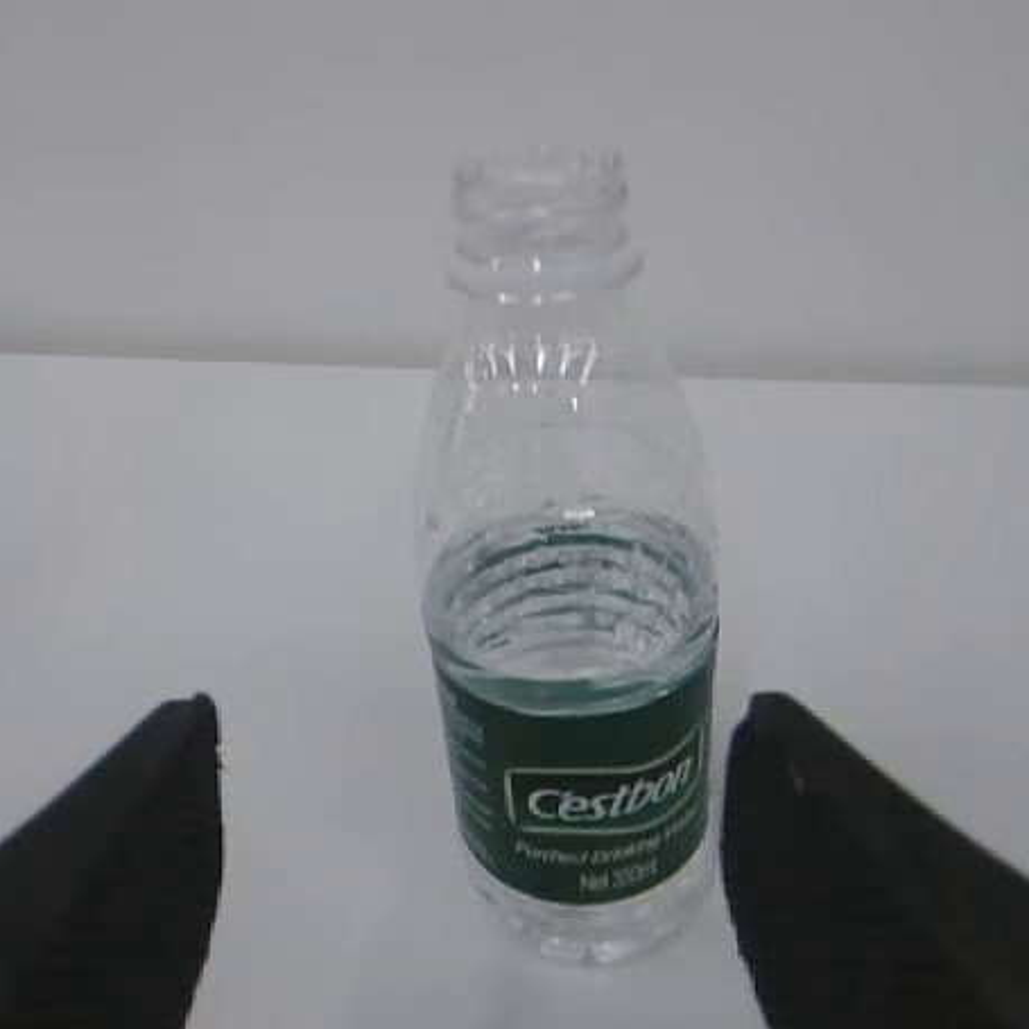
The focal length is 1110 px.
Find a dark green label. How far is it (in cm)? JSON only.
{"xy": [582, 808], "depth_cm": 21.9}
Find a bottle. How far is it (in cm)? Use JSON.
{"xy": [566, 530], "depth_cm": 20.1}
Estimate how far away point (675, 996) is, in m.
0.243
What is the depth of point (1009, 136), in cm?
42.0
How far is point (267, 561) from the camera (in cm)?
40.7
